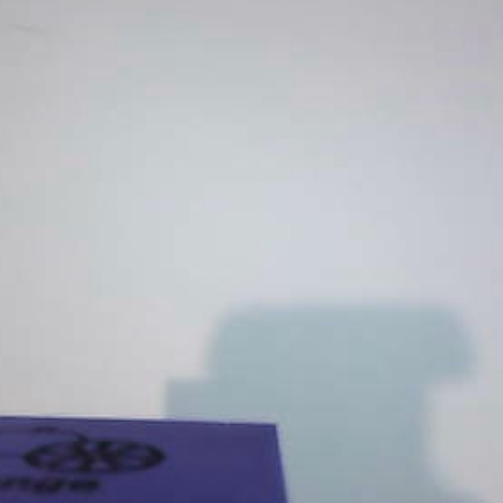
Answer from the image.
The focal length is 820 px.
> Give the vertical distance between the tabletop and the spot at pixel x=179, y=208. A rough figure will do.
0 inches
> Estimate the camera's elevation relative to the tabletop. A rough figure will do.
11 inches
